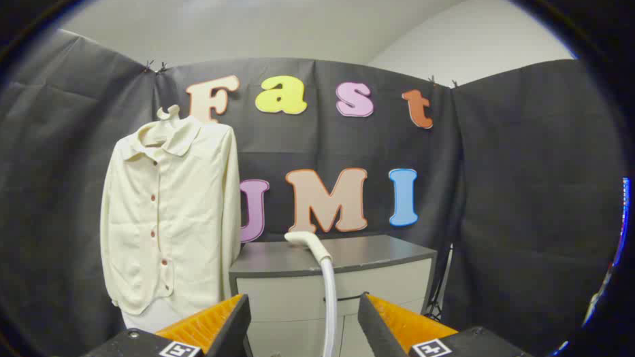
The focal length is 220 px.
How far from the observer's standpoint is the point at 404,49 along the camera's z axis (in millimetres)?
1531

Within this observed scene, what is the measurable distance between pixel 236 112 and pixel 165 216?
0.638 metres

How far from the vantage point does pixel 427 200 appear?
103.8 centimetres

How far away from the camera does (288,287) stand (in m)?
0.438

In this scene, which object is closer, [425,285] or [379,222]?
[425,285]

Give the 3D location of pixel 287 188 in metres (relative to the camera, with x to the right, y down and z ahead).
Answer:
(-0.125, 0.048, 0.927)

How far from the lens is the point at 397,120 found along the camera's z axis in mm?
1057

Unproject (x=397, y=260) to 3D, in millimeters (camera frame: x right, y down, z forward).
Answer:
(204, 228, 496)

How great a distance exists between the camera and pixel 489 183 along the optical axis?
2.989ft

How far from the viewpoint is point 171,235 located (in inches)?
17.26

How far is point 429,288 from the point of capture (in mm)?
520

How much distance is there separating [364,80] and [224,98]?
697mm

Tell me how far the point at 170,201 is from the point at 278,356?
0.567 meters

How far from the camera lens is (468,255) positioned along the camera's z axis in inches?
37.68

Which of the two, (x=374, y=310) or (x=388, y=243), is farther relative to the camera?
(x=388, y=243)

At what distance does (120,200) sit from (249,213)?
54.5 cm

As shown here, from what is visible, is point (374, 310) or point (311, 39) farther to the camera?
point (311, 39)

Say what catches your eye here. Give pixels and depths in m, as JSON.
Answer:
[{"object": "hanging shirt", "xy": [170, 215], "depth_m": 0.452}]
